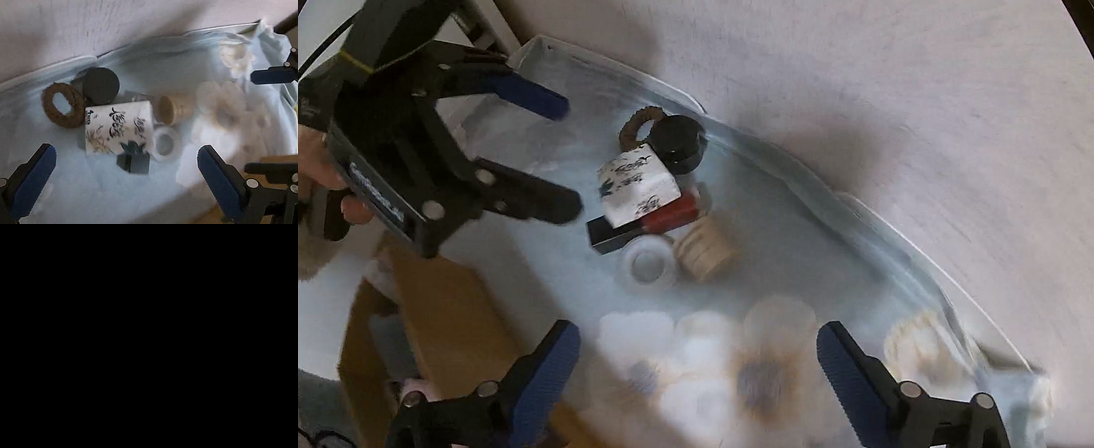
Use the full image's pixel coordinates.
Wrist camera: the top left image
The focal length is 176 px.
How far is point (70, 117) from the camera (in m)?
0.16
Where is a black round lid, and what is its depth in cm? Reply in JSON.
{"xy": [100, 86], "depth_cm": 16.2}
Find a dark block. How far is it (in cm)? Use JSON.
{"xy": [133, 164], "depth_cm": 16.8}
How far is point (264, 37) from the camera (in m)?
0.27
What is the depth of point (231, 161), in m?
0.23
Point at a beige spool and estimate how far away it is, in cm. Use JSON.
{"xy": [174, 109], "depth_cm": 18.7}
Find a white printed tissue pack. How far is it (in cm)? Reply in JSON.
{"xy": [117, 132], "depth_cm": 15.4}
